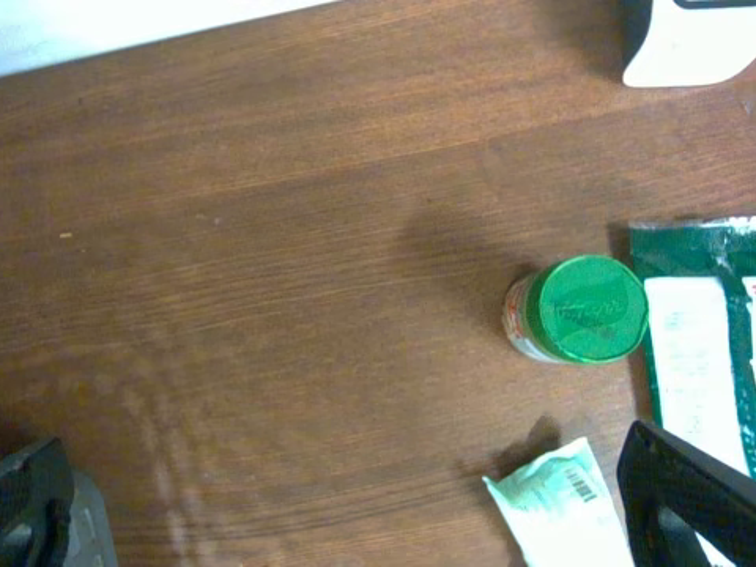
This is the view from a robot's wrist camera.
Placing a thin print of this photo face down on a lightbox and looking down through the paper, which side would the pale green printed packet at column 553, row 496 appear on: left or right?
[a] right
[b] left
b
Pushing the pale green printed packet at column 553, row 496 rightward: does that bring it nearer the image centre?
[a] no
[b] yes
a
